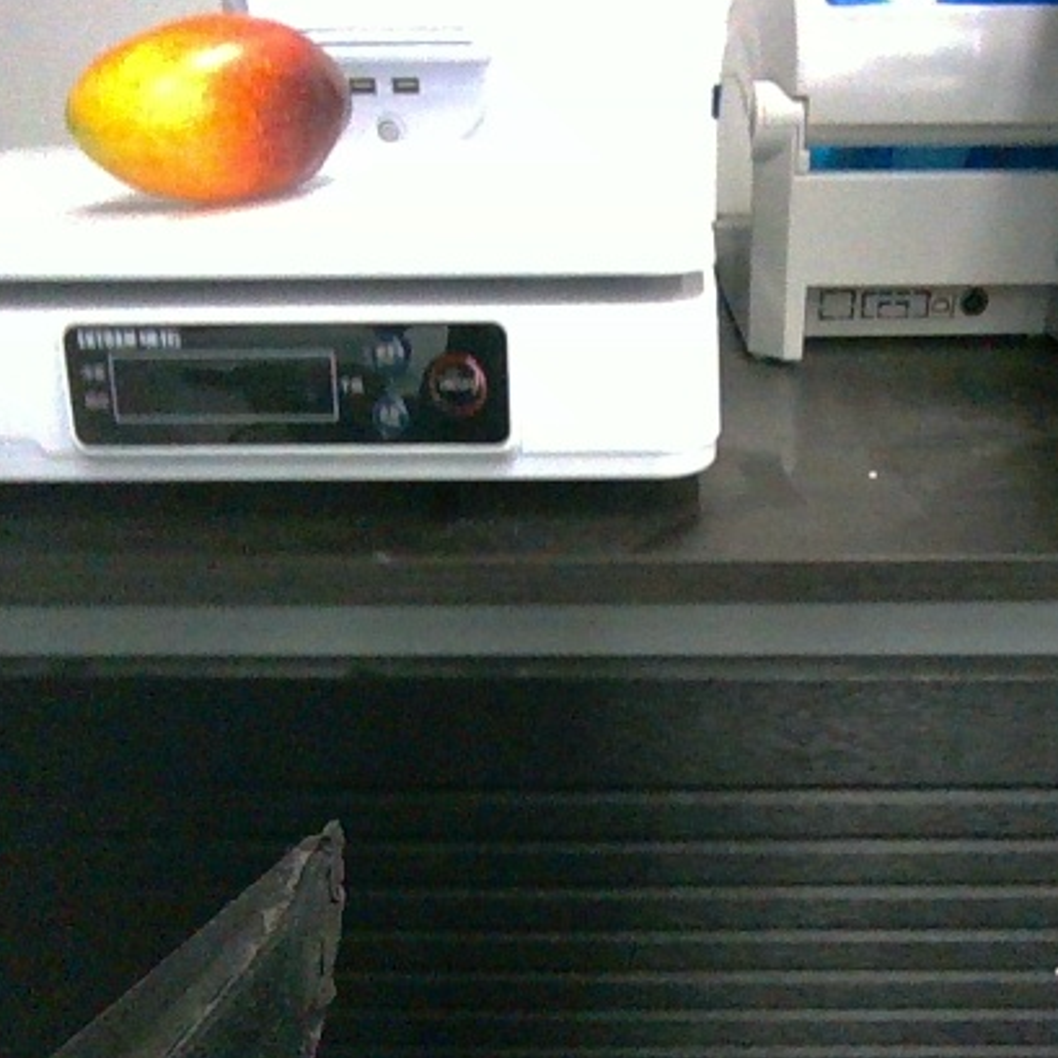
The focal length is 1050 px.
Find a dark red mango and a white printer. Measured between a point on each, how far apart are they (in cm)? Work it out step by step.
Dark red mango: pixel (205, 104), depth: about 33.0 cm
White printer: pixel (940, 169), depth: about 45.3 cm
Gap across the image: about 26.7 cm
Depth gap = 45.3 - 33.0 = 12.3 cm
Distance = sqrt(gap across the image^2 + depth gap^2) = sqrt(26.7^2 + 12.3^2) = 29.4 cm
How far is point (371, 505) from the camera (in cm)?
34.8
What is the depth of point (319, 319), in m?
0.30
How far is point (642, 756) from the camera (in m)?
0.35
